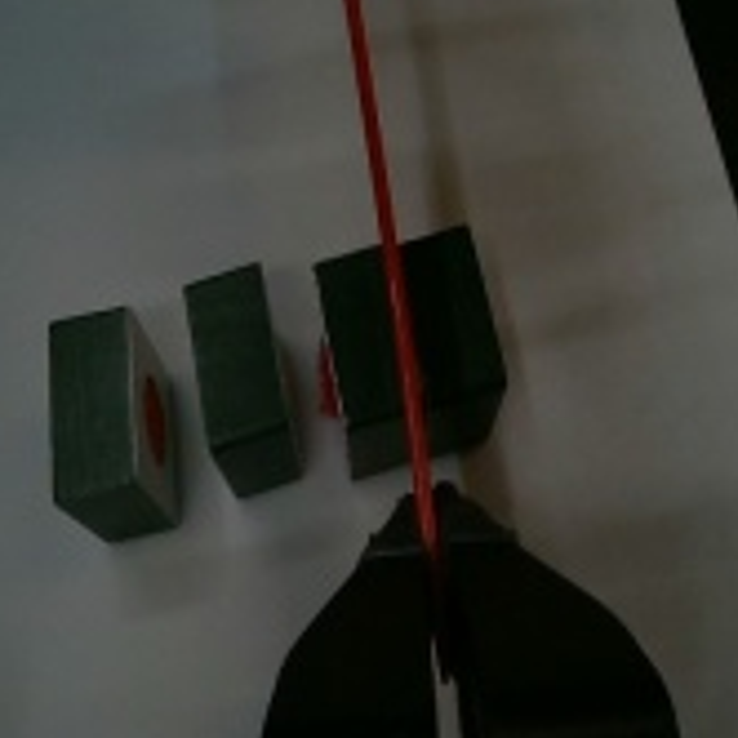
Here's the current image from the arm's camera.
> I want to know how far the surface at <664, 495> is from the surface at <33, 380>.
19.2cm
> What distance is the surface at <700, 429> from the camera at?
20.2cm
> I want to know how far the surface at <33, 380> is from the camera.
21.4cm
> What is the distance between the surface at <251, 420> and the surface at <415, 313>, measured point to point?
4.6cm
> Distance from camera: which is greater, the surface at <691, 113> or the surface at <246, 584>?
the surface at <691, 113>
